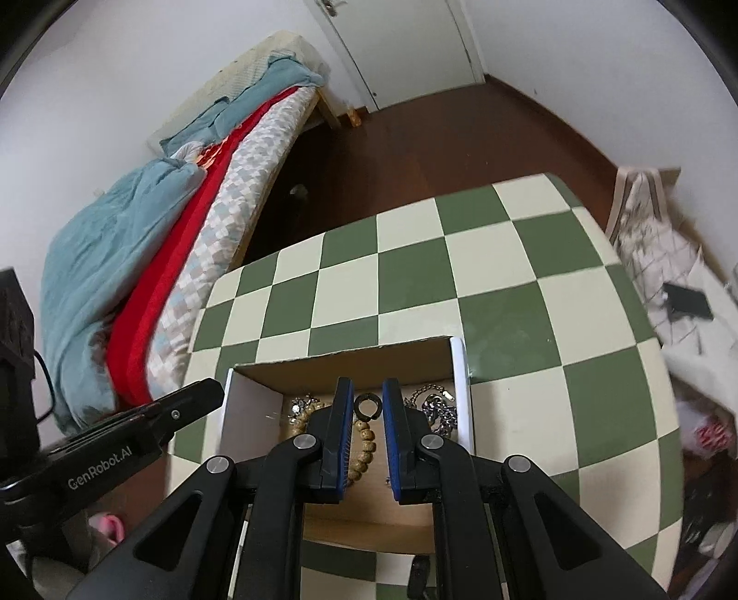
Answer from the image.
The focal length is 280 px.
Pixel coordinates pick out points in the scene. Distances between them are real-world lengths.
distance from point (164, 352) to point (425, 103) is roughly 78 inches
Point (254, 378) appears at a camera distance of 9 inches.
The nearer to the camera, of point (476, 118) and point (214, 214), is point (214, 214).
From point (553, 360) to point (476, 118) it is 60 inches.
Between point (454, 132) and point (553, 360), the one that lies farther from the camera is point (454, 132).
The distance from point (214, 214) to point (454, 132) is 47 inches.
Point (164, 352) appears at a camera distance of 15 inches.
